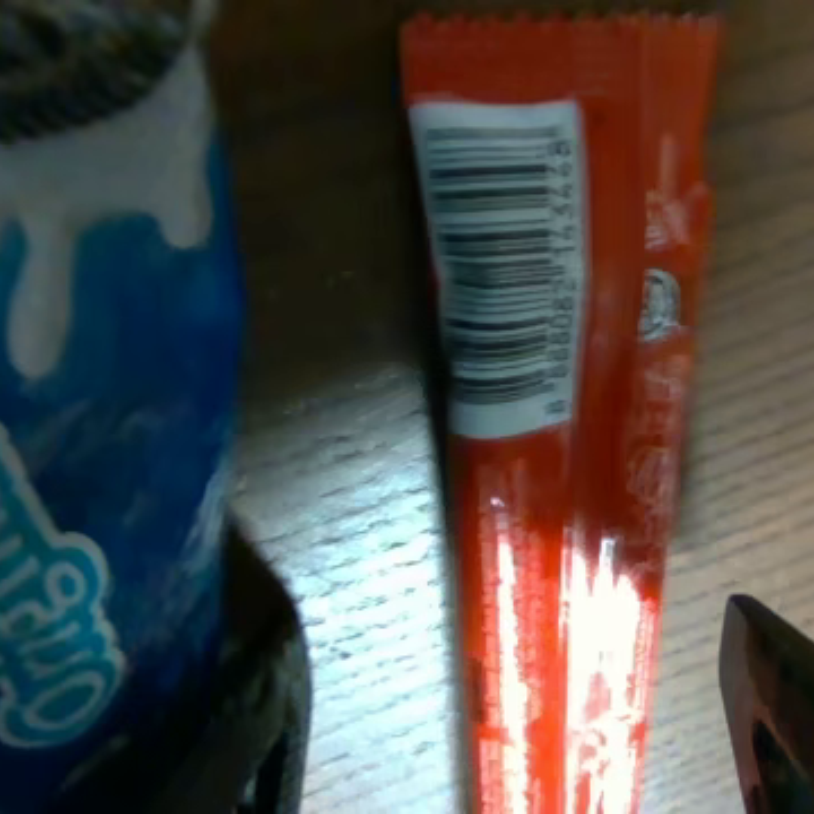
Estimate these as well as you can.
Query: Is the sign of range_to(the blue pack @ (10, 290)) minus range_to(the red snack bar wrapper @ (557, 102)) positive or negative?
A. negative
B. positive
Result: A. negative
Query: From the camera's view, a person staring at the blue pack @ (10, 290) hears 'look at the red snack bar wrapper @ (557, 102)'. Which way do they turn, left or right?
A. right
B. left
Result: A. right
Query: Suppose the red snack bar wrapper @ (557, 102) leans over sideways onto the blue pack @ (10, 290). Which side of the red snack bar wrapper @ (557, 102) should be propped, right or left, camera's view?
A. left
B. right
Result: A. left
